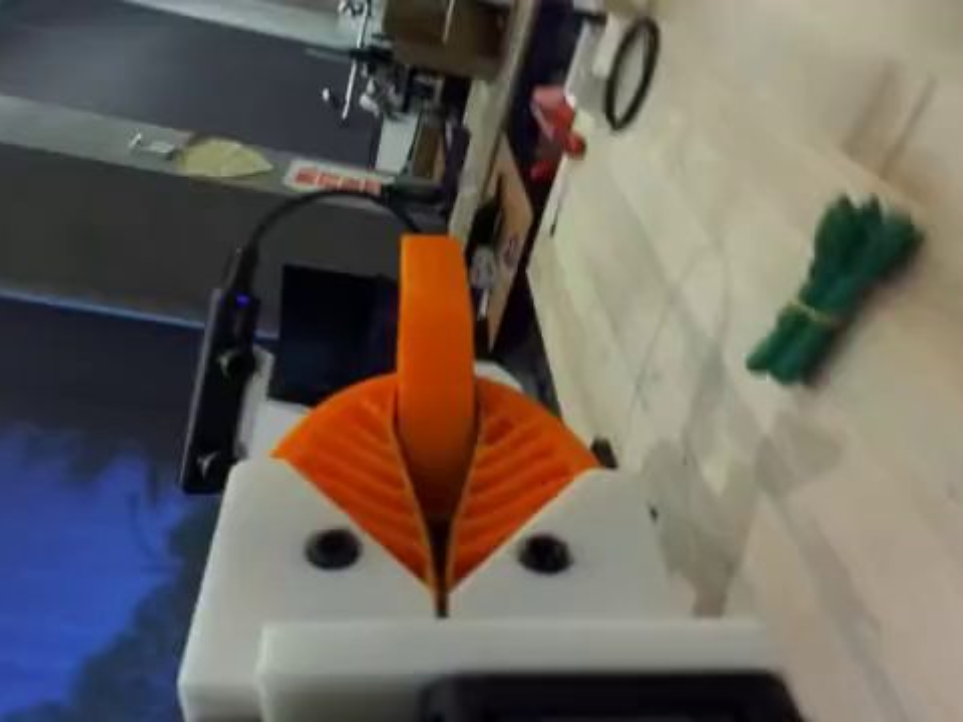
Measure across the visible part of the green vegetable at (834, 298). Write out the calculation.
Actual span ≈ 8.9 cm
Edge pixels: (790, 383), (883, 206)
Apparent span = √((883 − 790)² + (383 − 206)²) = 200 px
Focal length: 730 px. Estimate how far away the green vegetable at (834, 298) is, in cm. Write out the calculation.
Depth = focal length × actual span / apparent span = 730 × 8.9 / 200 = 32.5 cm
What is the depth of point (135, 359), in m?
3.192
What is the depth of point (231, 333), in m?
0.427
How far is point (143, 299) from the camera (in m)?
3.365
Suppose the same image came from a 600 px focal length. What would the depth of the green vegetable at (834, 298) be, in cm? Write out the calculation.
Depth = focal length × actual span / apparent span = 600 × 8.9 / 200 = 26.7 cm
